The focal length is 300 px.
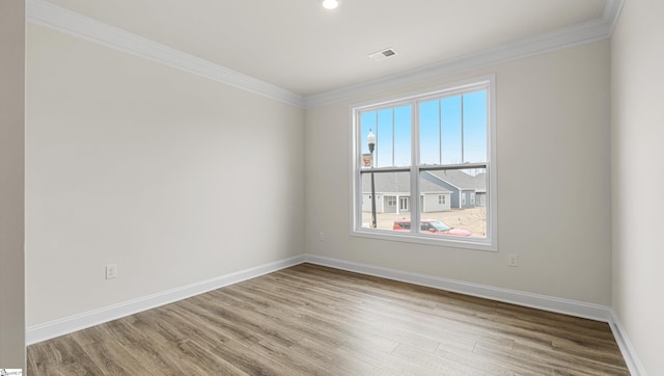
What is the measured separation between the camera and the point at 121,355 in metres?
2.22

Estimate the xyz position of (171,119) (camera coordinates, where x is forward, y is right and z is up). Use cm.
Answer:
(332, -175, 74)

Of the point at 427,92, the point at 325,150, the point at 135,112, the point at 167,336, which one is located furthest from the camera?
the point at 325,150

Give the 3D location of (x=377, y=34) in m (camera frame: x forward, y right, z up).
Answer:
(2.97, 0.44, 1.49)

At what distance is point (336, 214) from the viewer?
464 cm

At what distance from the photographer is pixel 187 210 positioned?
11.3 feet

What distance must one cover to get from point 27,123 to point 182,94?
53.3 inches

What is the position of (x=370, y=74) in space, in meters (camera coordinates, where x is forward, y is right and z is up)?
(4.00, 0.51, 1.49)

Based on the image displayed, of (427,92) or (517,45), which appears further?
(427,92)

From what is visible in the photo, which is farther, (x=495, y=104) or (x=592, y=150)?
(x=495, y=104)

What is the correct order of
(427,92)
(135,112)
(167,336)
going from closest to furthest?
1. (167,336)
2. (135,112)
3. (427,92)

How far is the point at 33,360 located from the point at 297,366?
1.87 meters

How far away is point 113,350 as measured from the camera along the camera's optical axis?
7.54 feet

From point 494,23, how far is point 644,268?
2.24 metres

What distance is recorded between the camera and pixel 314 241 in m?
4.92

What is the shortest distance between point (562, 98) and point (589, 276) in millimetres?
1698

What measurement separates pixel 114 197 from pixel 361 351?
260 cm

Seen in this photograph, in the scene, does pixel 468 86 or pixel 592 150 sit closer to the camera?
pixel 592 150

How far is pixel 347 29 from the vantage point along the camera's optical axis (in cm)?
287

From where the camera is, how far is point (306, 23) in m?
2.76

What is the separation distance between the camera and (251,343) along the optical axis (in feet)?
7.89

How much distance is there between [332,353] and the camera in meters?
2.24

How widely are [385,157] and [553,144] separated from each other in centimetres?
195
